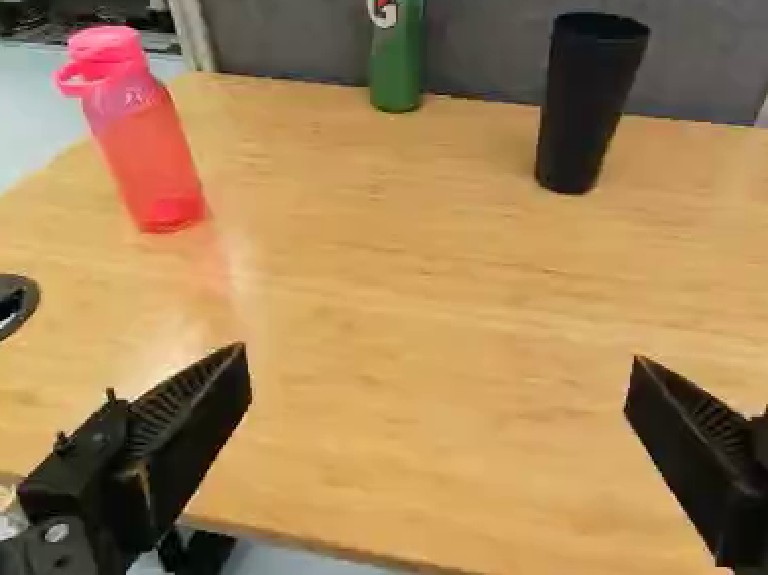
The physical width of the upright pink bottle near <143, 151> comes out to 6.9 centimetres.
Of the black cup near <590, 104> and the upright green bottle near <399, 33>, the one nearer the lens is the black cup.
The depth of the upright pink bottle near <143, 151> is 40.3 centimetres.
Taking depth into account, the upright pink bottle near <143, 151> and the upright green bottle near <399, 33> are 33.9 centimetres apart.
